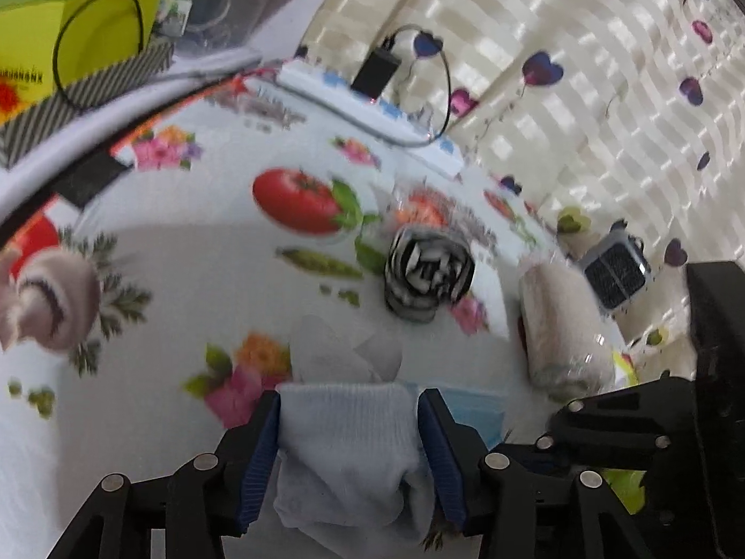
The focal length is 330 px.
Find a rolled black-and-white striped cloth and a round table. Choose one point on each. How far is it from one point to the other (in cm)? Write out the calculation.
Rolled black-and-white striped cloth: at (429, 270), depth ≈ 19.7 cm
Round table: at (163, 281), depth ≈ 13.7 cm
Offset in the image plane ≈ 13.6 cm
Depth offset = 19.7 - 13.7 = 6.0 cm
Straight-line distance = sqrt(offset in the image plane^2 + depth offset^2) = sqrt(13.6^2 + 6.0^2) = 14.9 cm
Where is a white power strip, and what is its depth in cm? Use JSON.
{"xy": [378, 109], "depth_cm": 33.9}
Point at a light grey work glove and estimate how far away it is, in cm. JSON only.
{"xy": [351, 447], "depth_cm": 10.5}
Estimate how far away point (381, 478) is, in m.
0.100
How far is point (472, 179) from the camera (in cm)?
43.8
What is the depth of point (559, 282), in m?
0.240
